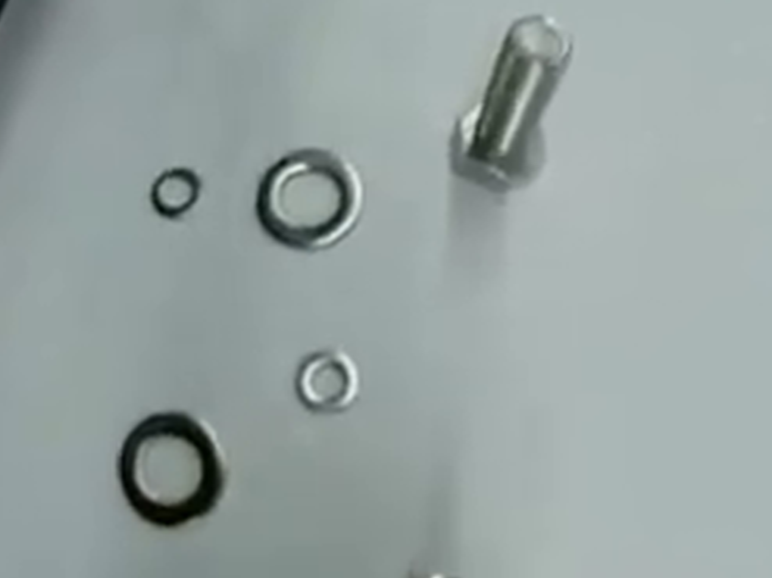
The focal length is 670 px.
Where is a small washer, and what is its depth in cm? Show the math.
Position in the image: (304, 164)
Edges: (257, 198), (360, 198)
Size in pixels = 360 - 257 = 103 px
Actual size ≈ 3.5 cm
Distance from the camera = focal length · actual size / size in pixels = 670 · 3.5 / 103 = 22.8 cm
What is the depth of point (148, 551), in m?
0.188
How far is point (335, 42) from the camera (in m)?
0.225
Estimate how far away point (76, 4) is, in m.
0.217
